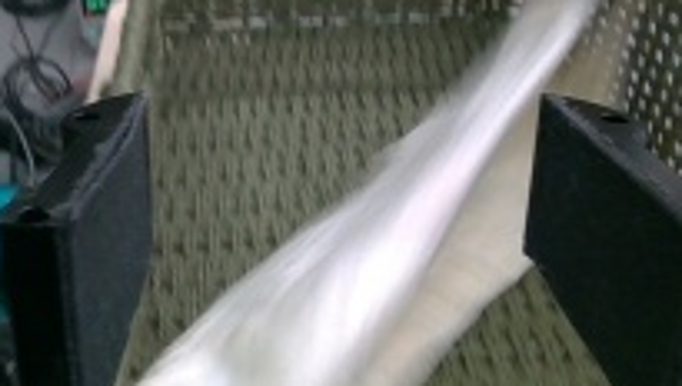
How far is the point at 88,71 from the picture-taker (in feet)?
5.149

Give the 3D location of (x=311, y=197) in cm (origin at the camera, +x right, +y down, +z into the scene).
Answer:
(-1.6, 0.2, 35.8)

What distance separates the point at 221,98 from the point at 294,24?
9.1 cm

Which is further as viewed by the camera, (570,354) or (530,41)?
(530,41)

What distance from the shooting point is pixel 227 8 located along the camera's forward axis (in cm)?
45.8

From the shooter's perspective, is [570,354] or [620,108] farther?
[620,108]

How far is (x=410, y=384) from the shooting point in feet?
0.931

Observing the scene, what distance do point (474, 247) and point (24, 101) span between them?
1376 mm

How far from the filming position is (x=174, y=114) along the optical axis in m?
0.401

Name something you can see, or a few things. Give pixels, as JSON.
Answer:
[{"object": "blurred cloth", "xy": [301, 347]}]

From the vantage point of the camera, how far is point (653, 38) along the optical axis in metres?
0.363

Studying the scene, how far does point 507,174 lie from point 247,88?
165mm

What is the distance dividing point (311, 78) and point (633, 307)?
1.177 ft

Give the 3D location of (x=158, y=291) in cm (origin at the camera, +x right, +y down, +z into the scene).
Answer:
(-7.9, 4.2, 31.2)

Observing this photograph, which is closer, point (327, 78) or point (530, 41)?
point (530, 41)

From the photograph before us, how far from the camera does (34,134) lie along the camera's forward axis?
1285 millimetres

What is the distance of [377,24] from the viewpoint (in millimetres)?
479

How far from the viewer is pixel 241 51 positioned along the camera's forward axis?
451mm
